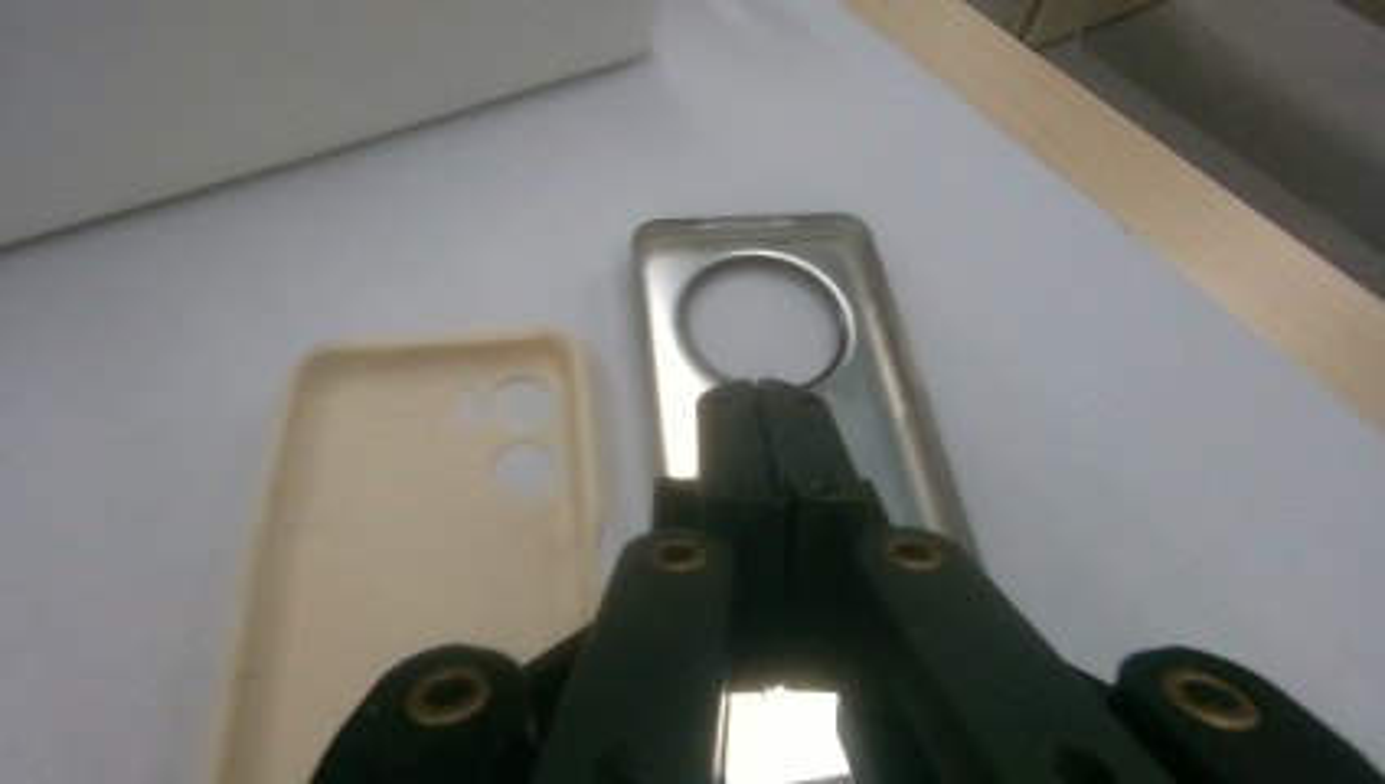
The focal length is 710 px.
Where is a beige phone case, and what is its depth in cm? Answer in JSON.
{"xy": [413, 527], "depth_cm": 18.1}
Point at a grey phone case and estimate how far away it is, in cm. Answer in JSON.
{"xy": [779, 347], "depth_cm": 22.4}
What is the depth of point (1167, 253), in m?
0.297
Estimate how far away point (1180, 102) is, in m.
1.526
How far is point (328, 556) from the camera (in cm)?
17.6
